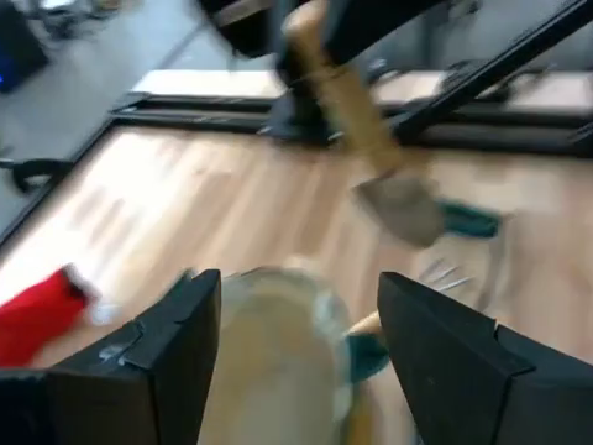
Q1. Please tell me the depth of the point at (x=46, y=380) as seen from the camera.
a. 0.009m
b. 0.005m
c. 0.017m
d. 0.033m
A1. d

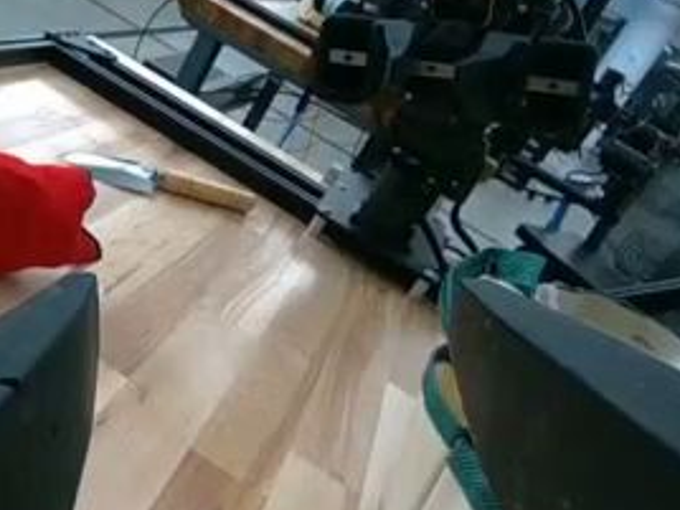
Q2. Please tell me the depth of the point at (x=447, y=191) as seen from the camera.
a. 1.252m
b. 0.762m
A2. b

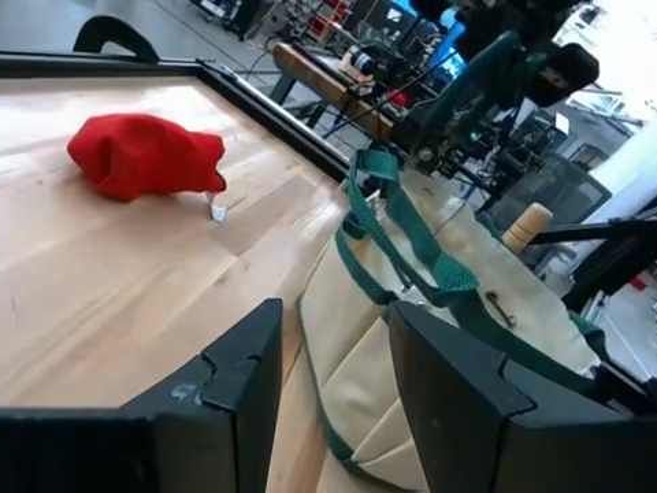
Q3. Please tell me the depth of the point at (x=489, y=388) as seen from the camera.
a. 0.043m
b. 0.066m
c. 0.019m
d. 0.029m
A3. b

